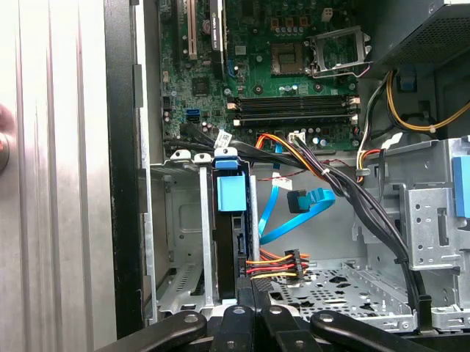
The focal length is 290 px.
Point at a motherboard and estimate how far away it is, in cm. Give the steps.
Pixel: (239, 56)
Opposite edges: (161, 75), (355, 75)
Span in pixels = 355 − 161 = 194 px
True span ≈ 23.9 cm
Depth = focal length × true span ÷ span in pixels = 290 × 23.9 ÷ 194 = 35.7 cm
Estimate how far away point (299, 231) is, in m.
0.38
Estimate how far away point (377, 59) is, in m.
0.33
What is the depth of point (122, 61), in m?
0.20
